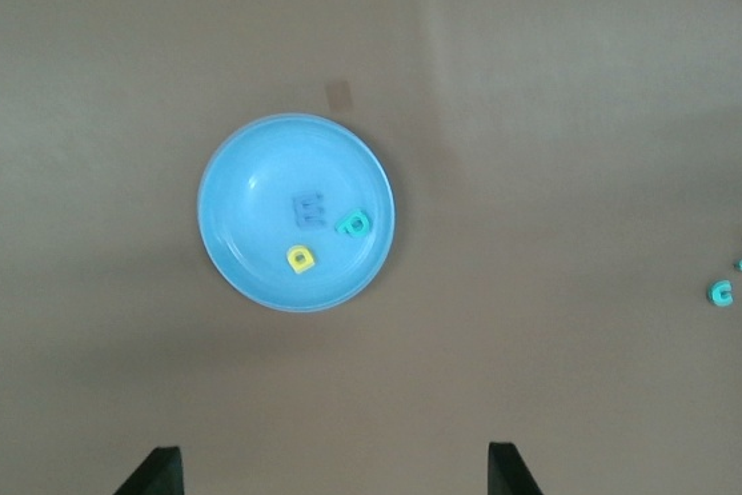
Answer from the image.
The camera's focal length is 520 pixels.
How much left-right adjustment before the fingers are lined up with the blue plate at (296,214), in millimetres? A rough figure will do.
Answer: left by 68 millimeters
Tell me the distance from the viewpoint to the blue plate. Report lengths in millimetres. A rough figure will do.
Answer: approximately 541 millimeters
How much should the hand move up or down, in its own frame, to line up with the blue plate, in millimetres? A rough figure will do.
Answer: up by 76 millimeters
